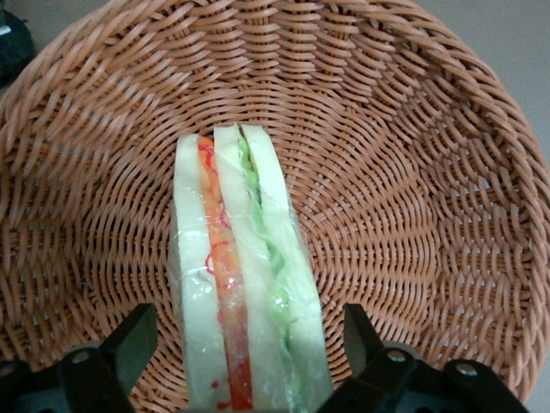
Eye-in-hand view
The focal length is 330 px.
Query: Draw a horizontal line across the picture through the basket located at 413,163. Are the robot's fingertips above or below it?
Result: Below
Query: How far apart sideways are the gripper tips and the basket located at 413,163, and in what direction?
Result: Right 3.8in
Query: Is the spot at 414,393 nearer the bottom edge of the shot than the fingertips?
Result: Yes
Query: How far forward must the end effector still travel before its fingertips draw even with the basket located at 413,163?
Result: 2.1in
